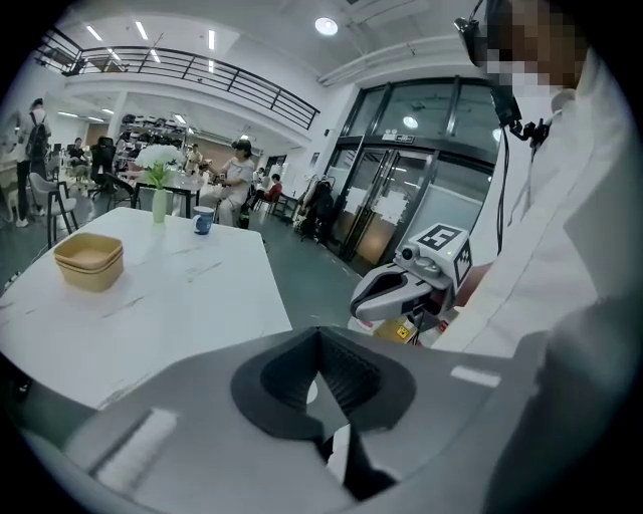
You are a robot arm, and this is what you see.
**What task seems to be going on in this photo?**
A person wearing head-mounted gear seems to be using hand-held grippers, perhaps to record a demonstration with the things on the table.

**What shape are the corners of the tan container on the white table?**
The tan container has rounded corners.

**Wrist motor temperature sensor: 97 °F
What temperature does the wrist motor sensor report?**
97 °F

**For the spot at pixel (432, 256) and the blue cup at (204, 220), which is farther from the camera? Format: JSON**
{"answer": "blue cup at (204, 220)"}

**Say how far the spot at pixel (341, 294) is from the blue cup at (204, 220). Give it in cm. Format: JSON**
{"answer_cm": 182.1}

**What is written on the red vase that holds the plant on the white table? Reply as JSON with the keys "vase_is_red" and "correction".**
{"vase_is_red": false, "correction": "The vase is pale green, not red, and no writing can be made out on it."}

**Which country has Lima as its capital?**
Peru

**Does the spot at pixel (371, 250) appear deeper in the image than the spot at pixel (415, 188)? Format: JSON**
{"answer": true}

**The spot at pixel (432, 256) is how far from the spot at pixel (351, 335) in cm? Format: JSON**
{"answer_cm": 15.0}

